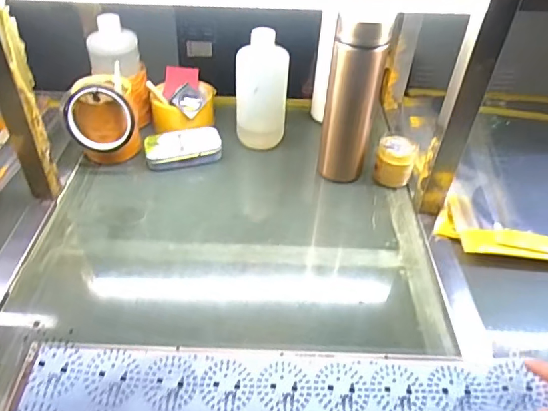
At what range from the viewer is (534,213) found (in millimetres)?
633

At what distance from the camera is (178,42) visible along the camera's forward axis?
5.639ft

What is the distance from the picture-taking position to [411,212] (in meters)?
0.628

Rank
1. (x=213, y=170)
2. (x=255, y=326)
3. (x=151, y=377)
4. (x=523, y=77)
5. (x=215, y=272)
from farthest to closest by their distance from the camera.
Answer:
1. (x=523, y=77)
2. (x=213, y=170)
3. (x=215, y=272)
4. (x=255, y=326)
5. (x=151, y=377)

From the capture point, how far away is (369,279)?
0.540m

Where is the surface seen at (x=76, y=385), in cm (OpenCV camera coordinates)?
(-17.4, 15.8, 40.0)

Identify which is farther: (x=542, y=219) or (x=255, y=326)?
(x=542, y=219)

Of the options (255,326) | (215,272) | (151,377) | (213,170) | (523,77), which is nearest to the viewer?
(151,377)

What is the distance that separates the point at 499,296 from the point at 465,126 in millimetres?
191

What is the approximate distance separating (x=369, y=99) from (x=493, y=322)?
29.2 centimetres

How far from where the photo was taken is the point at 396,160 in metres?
0.642

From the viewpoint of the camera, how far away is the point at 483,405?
429 mm

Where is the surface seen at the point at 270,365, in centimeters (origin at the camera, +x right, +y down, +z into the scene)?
(-0.5, 15.2, 44.6)

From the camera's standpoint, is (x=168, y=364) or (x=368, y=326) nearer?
(x=168, y=364)

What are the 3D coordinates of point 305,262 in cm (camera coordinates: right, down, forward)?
(3.6, 6.7, 54.9)

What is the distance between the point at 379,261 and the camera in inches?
22.16

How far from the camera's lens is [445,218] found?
0.607 m

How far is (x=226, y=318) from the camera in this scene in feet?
1.584

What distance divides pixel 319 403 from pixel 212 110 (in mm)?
479

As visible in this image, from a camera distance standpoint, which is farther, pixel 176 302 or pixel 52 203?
pixel 52 203

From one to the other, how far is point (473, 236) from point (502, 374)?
0.603 ft

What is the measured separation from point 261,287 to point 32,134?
12.79 inches

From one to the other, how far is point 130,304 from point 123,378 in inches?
3.50
